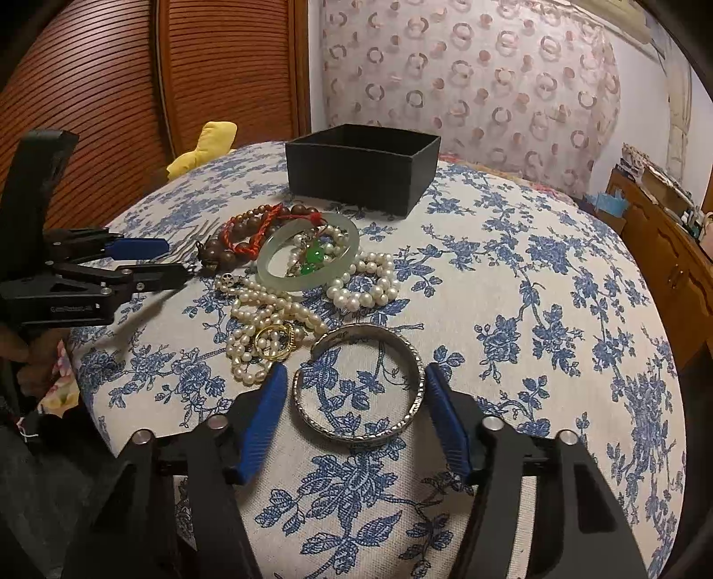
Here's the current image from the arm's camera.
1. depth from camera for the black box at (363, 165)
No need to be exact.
From where the picture was taken, the black box at (363, 165) is about 22cm away.
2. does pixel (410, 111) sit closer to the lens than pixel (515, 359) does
no
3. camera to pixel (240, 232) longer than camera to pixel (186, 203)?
no
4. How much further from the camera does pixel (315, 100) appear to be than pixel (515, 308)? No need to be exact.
Seen from the camera, pixel (315, 100) lies further off than pixel (515, 308) by about 169cm.
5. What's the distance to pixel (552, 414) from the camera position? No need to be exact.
The z-distance from the camera to pixel (552, 414) is 11cm.
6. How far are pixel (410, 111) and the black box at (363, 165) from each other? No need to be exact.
In the real scene, pixel (410, 111) and the black box at (363, 165) are separated by 203cm, point to point.
